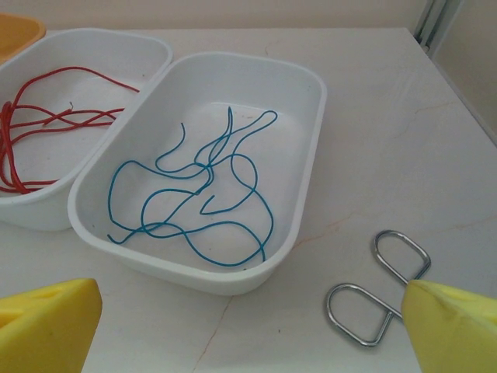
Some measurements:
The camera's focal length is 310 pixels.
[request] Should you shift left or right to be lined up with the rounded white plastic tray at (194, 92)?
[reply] left
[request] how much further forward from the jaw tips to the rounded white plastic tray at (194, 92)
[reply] roughly 0.290 m
